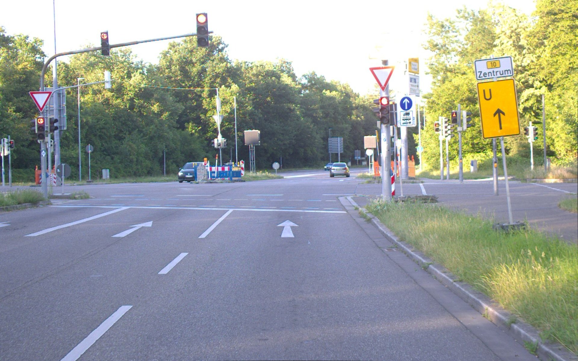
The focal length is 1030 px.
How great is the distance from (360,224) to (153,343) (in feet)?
47.7

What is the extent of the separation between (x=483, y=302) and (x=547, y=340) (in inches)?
96.3

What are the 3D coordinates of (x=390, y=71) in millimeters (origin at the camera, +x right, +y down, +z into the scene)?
(3024, -3042, 30052)

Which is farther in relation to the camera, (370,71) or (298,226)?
(370,71)

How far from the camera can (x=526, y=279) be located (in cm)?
1011

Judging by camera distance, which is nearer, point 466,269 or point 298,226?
point 466,269

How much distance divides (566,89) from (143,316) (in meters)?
72.0

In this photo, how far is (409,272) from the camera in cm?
1379

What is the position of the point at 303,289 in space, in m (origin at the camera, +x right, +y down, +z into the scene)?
(0.19, 1.29, 11.90)

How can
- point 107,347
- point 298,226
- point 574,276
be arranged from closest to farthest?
point 107,347 < point 574,276 < point 298,226

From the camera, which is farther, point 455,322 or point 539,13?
point 539,13

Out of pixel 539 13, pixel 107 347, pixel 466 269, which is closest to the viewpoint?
pixel 107 347

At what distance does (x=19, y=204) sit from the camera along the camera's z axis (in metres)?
30.3

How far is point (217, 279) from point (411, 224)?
286 inches

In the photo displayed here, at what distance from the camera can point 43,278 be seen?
12.9 meters

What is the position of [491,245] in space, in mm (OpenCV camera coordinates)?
(2793, 927, 14121)

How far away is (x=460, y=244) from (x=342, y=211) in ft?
45.3

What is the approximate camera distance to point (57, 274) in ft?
43.9

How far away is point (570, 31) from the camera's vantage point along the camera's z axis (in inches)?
2988

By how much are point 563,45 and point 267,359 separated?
71.2m

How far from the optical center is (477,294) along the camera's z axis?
11060 millimetres

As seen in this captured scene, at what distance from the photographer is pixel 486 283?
36.1 feet

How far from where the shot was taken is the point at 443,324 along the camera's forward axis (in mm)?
9475
